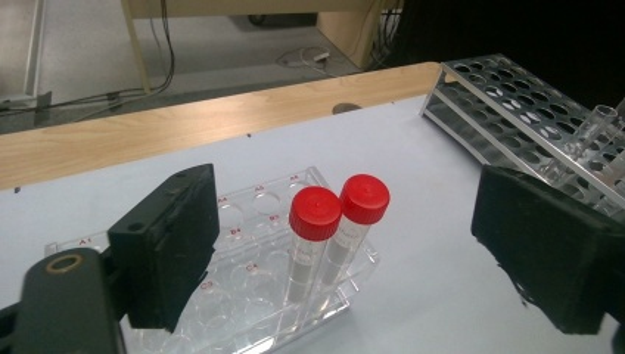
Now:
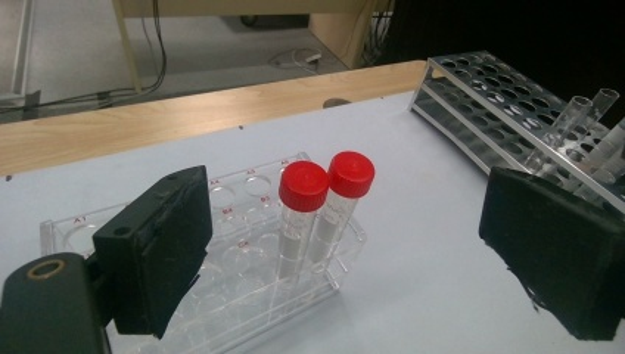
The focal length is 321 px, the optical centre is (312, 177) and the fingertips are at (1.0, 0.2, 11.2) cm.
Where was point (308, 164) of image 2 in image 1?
[320, 190]
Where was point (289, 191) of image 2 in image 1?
[300, 219]
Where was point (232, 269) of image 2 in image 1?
[240, 293]
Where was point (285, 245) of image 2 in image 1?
[295, 269]
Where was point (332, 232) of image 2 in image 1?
[344, 255]
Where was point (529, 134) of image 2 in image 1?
[546, 142]
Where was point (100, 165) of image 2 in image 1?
[108, 176]
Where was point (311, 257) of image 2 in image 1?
[322, 279]
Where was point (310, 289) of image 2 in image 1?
[320, 309]
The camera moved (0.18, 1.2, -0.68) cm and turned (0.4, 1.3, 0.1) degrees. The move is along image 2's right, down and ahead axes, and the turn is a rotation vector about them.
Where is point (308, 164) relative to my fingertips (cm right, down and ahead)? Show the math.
In image 1: (320, 190)
Lens distortion: small
Without the rotation = (320, 190) rotated by (-0.4, -1.3, -0.1) degrees = (313, 192)
Shift in y = 192 - 164 = 28 px
Pixels from centre = 192 - 177 = 15 px
Depth = (focal length * move down - pixels from centre * move ahead) / shift = (321 * 1.2 - 15 * (-0.68)) / 28 = (385.2 - (-10.2)) / 28 = 395.4 / 28 = 14.1 cm
Right of the camera = (x - centre x) * depth / focal length = (308 - 312) * 14.1 / 321 = -0.2 cm
Down from the camera = (y - centre y) * depth / focal length = (164 - 177) * 14.1 / 321 = -0.6 cm
Offset = (right, down, depth) - fingertips = (-0.2, -0.6, 14.1) - (1.0, 0.2, 11.2) = (-1.2, -0.8, 2.9) cm
Between the fingers? no
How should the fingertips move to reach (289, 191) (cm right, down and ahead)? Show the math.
In image 1: (300, 219)
Lens distortion: small
Without the rotation = (300, 219) rotated by (-0.4, -1.3, -0.1) degrees = (293, 221)
Shift in y = 221 - 191 = 30 px
Pixels from centre = 221 - 177 = 44 px
Depth = (focal length * move down - pixels from centre * move ahead) / shift = (321 * 1.2 - 44 * (-0.68)) / 30 = (385.2 - (-29.92)) / 30 = 415.12 / 30 = 13.8 cm
Right of the camera = (x - centre x) * depth / focal length = (289 - 312) * 13.8 / 321 = -1.0 cm
Down from the camera = (y - centre y) * depth / focal length = (191 - 177) * 13.8 / 321 = 0.6 cm
Offset = (right, down, depth) - fingertips = (-1.0, 0.6, 13.8) - (1.0, 0.2, 11.2) = (-2.0, 0.4, 2.6) cm
Between the fingers? no
